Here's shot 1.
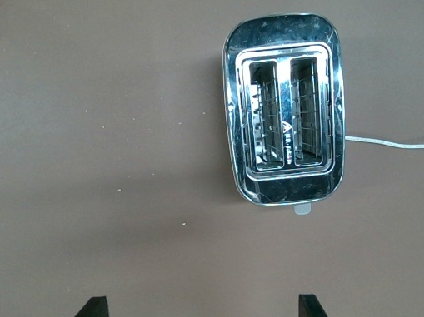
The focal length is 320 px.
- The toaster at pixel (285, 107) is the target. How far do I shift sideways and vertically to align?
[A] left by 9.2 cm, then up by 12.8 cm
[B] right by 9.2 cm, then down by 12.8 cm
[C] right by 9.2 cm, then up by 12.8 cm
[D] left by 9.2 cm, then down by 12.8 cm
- [C]
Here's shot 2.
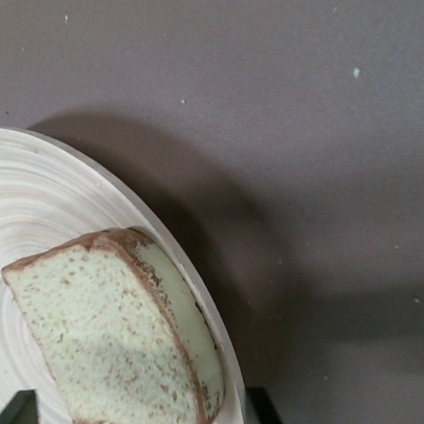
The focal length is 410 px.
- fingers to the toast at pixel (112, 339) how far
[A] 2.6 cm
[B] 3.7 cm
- [B]
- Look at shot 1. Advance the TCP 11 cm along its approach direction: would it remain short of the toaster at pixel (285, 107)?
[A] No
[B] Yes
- [B]
